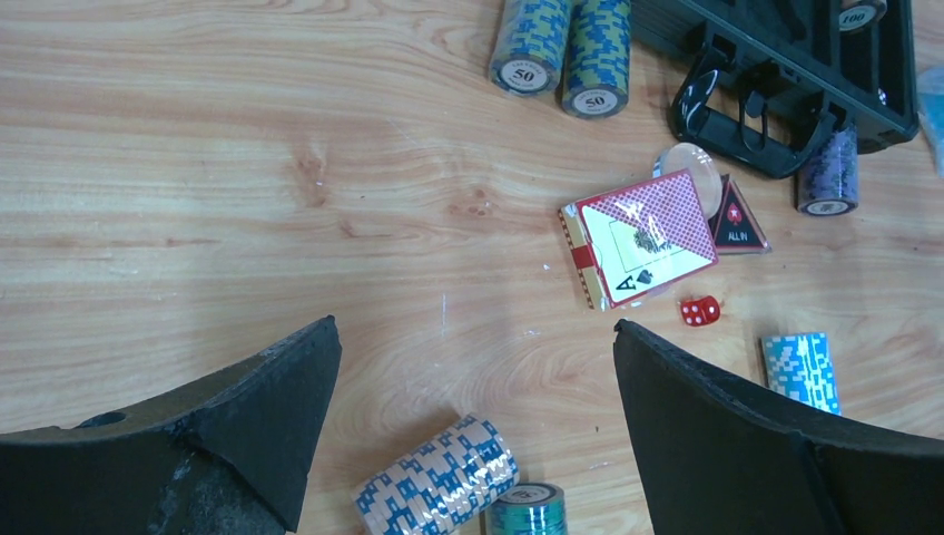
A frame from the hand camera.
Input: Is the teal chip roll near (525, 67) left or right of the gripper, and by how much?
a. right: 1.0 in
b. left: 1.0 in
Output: a
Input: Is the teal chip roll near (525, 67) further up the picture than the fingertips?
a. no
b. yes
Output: b
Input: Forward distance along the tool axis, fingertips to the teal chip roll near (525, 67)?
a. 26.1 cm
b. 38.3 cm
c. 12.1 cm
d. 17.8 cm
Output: d
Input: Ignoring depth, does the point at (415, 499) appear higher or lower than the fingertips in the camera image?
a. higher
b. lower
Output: b
